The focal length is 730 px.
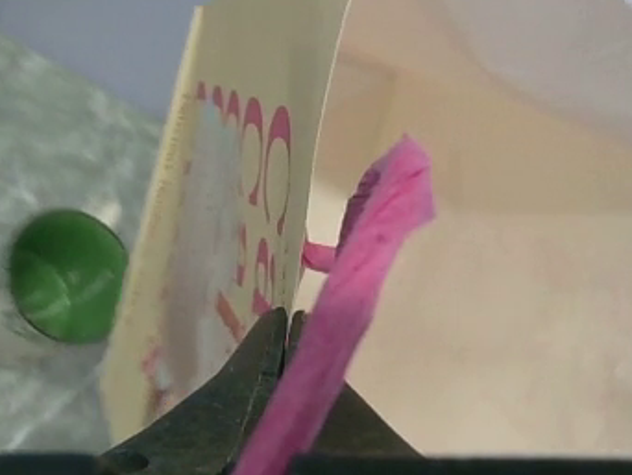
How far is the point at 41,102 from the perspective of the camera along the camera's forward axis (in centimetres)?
68.0

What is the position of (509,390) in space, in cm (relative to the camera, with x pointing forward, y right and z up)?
(28.0, 7.4, -5.9)

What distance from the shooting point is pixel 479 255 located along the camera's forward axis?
0.931 ft

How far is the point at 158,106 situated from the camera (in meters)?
0.76

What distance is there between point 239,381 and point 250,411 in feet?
0.04

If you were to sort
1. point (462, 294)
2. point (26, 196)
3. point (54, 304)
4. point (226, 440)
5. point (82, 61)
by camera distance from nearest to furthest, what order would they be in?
point (226, 440) → point (462, 294) → point (54, 304) → point (26, 196) → point (82, 61)

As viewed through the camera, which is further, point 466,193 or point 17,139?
point 17,139

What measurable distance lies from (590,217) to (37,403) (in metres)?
0.48

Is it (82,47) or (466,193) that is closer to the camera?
(466,193)

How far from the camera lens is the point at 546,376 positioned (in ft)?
0.94

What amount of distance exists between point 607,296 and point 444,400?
0.08m

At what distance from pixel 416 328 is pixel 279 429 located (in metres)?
0.19

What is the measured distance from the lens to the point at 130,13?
641mm

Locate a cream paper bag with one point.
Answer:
[557,243]

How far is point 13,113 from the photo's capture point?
2.154 feet

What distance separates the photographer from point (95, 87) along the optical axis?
72.8cm

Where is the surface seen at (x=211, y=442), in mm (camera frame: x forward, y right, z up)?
(81, -12, -23)

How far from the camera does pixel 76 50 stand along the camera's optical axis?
691 millimetres
